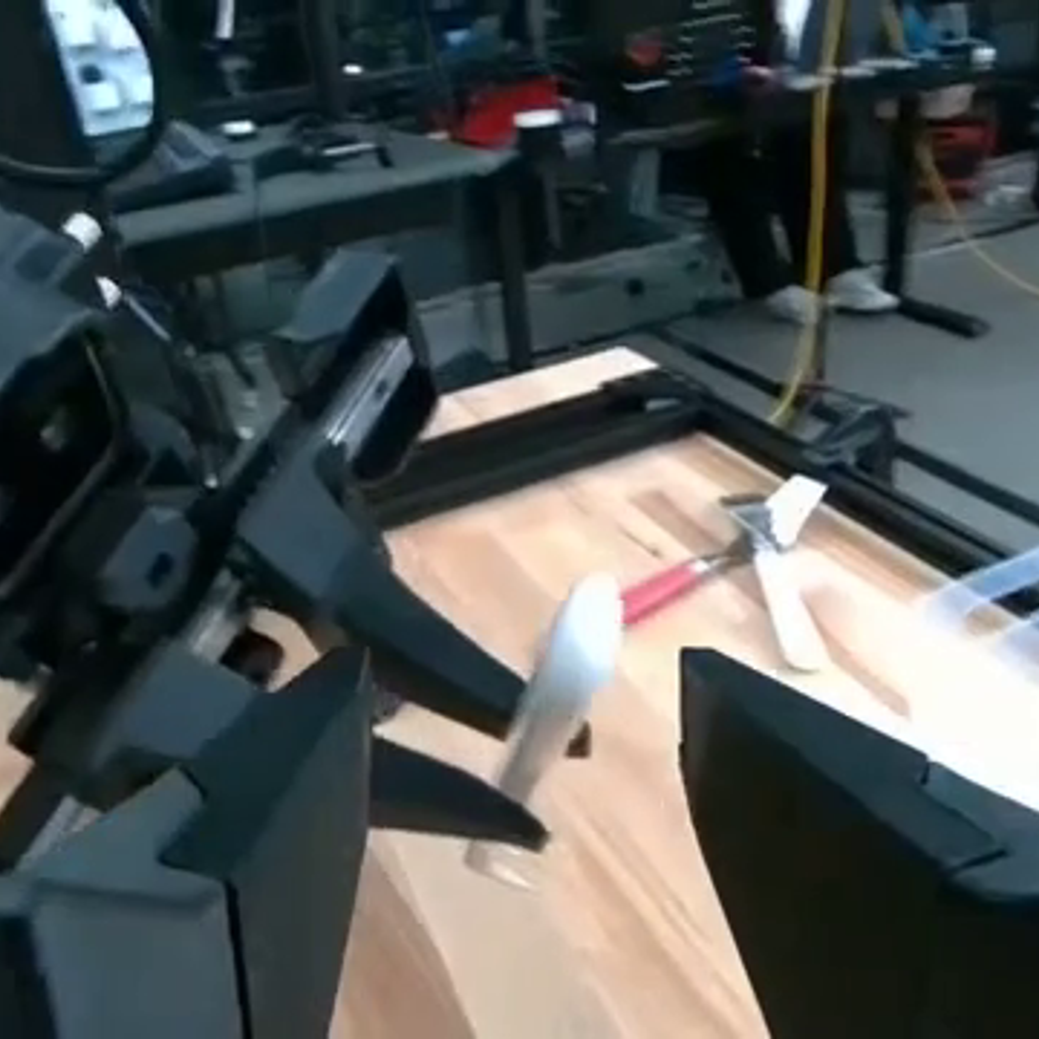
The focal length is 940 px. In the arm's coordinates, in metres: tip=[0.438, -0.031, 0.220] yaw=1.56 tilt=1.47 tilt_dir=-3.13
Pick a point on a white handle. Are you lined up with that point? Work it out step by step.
White handle: pixel (798, 636)
Going straight down, the gripper lands: below the image
Gap right in the image: about 0.129 m
Gap up in the image: about 0.292 m
Image right, in the arm's axes = (cos(yaw), sin(yaw)) = (cos(1.56), sin(1.56)) = (0.011, 1.000)
Image up, in the arm's axes = (-sin(yaw), cos(yaw)) = (-1.000, 0.011)
Move = gap right * image right + gap up * image up = 0.129 * (0.011, 1.000) + 0.292 * (-1.000, 0.011) = (-0.291, 0.132) m
Target = tip + move = (0.438, -0.031) + (-0.291, 0.132) = (0.147, 0.101) m
Distance to move = sqrt((-0.291)^2 + 0.132^2) = 0.320 m
Lined up (within 0.02 m)? 0.320 >= 0.02, so no
